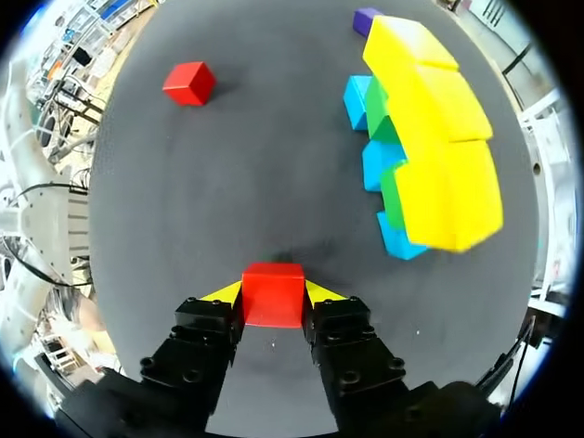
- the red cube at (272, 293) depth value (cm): 9.1
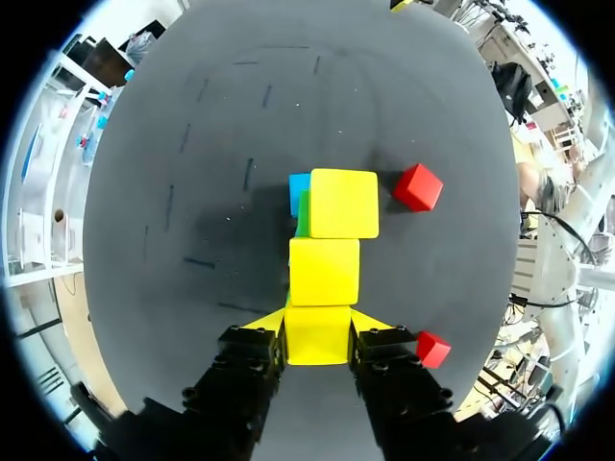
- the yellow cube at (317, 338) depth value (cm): 8.7
